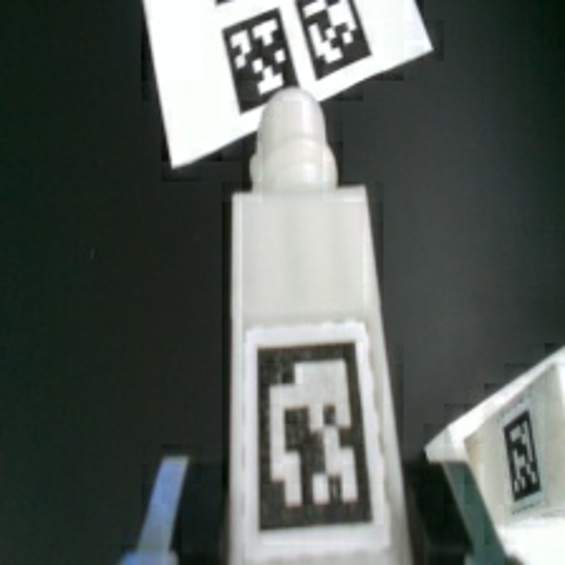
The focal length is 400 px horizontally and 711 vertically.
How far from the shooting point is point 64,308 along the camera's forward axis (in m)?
0.247

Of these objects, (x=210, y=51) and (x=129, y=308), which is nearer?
(x=129, y=308)

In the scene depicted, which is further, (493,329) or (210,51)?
(210,51)

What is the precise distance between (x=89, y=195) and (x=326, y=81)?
0.176 metres

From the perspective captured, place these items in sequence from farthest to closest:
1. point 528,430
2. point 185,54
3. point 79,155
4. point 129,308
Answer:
1. point 185,54
2. point 79,155
3. point 129,308
4. point 528,430

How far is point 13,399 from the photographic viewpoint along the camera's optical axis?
0.232 meters

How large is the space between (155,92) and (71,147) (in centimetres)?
6.0

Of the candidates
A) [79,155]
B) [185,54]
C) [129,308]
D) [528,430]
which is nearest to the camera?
[528,430]

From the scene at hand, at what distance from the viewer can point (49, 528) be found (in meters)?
0.216

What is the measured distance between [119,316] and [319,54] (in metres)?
0.183

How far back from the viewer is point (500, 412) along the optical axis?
0.199 m

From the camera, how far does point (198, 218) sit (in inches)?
10.61

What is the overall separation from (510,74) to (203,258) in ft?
0.840

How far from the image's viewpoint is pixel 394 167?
0.290 metres

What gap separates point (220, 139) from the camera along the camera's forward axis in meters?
0.286

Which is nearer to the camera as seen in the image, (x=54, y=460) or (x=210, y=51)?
(x=54, y=460)

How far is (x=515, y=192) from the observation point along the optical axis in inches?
11.44

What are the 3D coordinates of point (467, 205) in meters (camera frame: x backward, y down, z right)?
(-0.285, -0.029, 0.129)

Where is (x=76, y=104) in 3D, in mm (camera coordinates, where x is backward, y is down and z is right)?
(-286, -70, -150)

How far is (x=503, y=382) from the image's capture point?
253 mm

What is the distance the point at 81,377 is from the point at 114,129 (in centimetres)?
10.2

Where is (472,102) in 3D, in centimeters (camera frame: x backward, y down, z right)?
(-31.0, -7.7, 14.4)

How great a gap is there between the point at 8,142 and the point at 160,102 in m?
0.102
